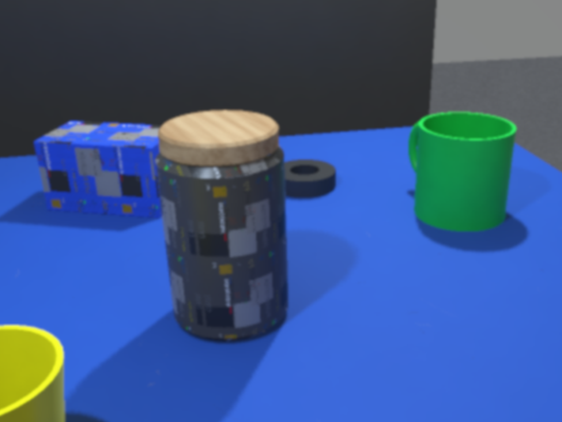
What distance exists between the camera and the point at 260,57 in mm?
1053

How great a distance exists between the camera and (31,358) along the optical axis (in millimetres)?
350

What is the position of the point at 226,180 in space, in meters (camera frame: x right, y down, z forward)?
(-0.033, -0.019, 0.409)

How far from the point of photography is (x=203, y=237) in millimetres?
425

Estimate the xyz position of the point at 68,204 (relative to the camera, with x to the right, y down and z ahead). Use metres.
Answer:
(-0.209, -0.006, 0.672)

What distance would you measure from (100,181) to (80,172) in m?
0.020

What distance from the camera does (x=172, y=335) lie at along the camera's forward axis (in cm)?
47.2

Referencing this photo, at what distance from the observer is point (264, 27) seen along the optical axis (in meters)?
1.036

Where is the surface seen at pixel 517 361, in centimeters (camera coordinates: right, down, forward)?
(15.6, 9.9, 42.8)

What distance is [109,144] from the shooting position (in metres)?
0.636

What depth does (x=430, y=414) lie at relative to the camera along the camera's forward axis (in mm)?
386

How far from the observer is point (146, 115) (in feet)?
3.471

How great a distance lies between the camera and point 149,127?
685 mm
